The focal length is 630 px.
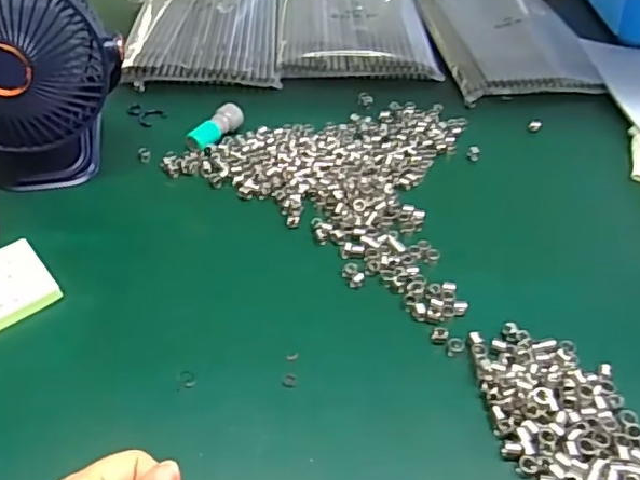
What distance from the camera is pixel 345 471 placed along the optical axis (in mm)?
364

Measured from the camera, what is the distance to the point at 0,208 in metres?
0.516

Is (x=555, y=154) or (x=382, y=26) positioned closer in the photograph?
(x=555, y=154)

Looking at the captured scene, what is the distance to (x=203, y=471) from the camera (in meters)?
0.358

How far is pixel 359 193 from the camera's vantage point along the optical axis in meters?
0.532

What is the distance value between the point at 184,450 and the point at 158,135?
339 millimetres

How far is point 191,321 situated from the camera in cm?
43.6

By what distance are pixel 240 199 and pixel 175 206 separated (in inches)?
2.19

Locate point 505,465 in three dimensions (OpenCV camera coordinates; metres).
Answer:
(0.109, 0.133, 0.376)

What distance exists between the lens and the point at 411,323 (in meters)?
0.449

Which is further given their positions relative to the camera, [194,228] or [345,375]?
[194,228]

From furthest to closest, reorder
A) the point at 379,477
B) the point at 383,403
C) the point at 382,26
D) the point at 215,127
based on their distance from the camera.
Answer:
the point at 382,26, the point at 215,127, the point at 383,403, the point at 379,477

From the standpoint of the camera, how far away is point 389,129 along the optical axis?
62.4cm

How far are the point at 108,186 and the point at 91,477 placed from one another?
1.040ft

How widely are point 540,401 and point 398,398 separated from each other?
0.086 m

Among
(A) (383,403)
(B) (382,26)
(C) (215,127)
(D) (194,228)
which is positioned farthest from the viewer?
(B) (382,26)

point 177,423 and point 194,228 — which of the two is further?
point 194,228

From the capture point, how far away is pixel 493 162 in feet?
1.985

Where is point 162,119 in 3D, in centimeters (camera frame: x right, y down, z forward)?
(-16.0, -12.3, 63.3)

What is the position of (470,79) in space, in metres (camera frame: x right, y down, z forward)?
(0.167, -0.179, 0.698)

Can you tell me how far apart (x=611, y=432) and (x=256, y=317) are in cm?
23.3

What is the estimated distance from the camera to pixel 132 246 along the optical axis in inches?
19.39

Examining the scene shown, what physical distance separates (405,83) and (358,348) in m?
0.384
